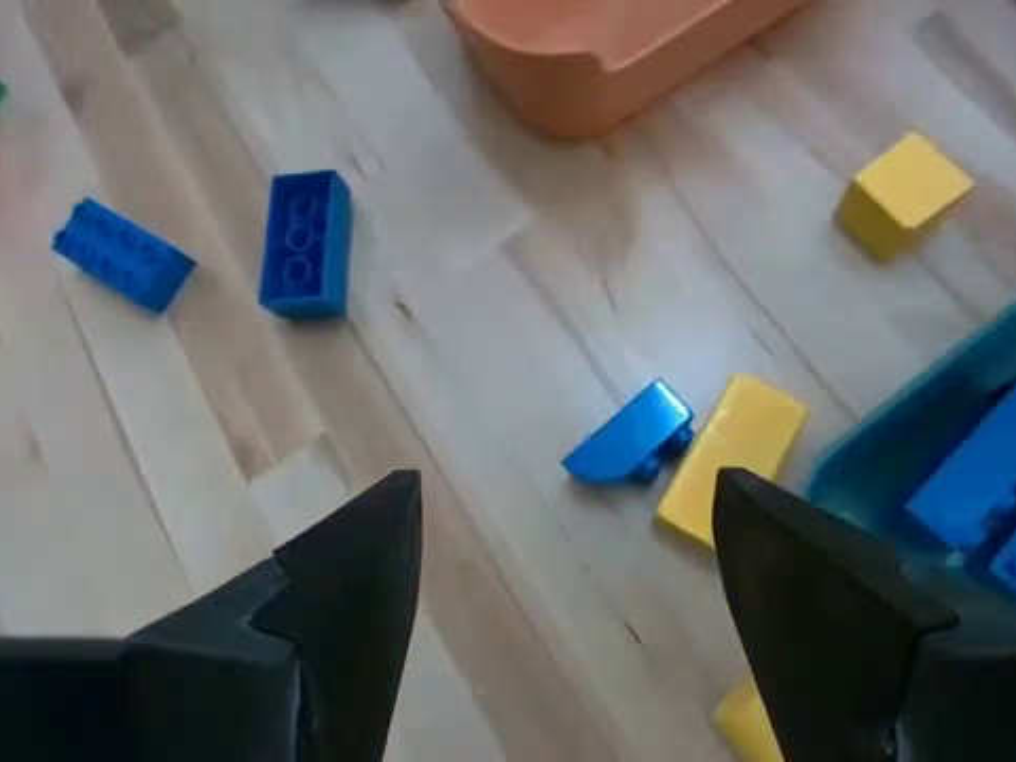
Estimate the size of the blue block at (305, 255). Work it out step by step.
Actual size ≈ 6.9 cm
Edges: (301, 319), (311, 171)
Size in the image = √((311 − 301)² + (319 − 171)²) = 148 px
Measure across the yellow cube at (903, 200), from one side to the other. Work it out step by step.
Actual size ≈ 3.2 cm
Edges: (869, 166), (930, 227)
Size in the image = √((930 − 869)² + (227 − 166)²) = 86 px
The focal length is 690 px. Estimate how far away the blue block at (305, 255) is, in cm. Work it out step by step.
Depth = focal length × actual size ÷ size in the image = 690 × 6.9 ÷ 148 = 32.2 cm
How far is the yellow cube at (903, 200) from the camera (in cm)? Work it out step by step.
Depth = focal length × actual size ÷ size in the image = 690 × 3.2 ÷ 86 = 25.7 cm
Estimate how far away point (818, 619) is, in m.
0.075
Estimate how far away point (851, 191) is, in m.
0.263
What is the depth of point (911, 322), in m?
0.269
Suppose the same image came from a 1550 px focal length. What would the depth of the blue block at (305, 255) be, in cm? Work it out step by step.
Depth = focal length × actual size ÷ size in the image = 1550 × 6.9 ÷ 148 = 72.3 cm
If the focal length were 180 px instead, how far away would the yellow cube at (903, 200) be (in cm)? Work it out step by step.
Depth = focal length × actual size ÷ size in the image = 180 × 3.2 ÷ 86 = 6.7 cm
